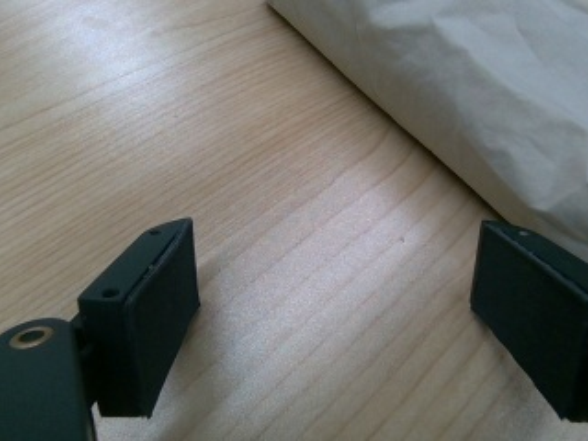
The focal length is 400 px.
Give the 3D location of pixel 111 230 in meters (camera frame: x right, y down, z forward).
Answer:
(-0.052, 0.003, 0.113)

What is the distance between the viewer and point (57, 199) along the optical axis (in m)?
0.12

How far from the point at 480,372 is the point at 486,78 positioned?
0.232 feet

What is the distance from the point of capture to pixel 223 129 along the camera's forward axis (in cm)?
12.8

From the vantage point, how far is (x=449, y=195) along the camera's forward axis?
0.382 ft

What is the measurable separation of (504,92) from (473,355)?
0.208ft

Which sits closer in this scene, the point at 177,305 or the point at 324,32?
the point at 177,305

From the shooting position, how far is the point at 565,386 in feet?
0.21

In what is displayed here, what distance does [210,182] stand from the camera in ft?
0.39

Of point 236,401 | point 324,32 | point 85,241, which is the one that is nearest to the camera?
point 236,401

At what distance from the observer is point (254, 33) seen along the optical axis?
0.507 ft

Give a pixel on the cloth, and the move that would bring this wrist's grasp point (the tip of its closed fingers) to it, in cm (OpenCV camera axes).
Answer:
[533, 101], offset (4.5, -3.5, -2.1)

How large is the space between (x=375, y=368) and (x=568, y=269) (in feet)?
0.15

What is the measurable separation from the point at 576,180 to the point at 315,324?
6.8cm

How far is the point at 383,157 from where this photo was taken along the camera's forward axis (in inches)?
4.85

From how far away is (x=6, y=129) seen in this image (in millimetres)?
133

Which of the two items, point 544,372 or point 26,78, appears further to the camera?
point 26,78

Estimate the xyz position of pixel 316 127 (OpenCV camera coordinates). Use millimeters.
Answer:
(7, -30, 128)
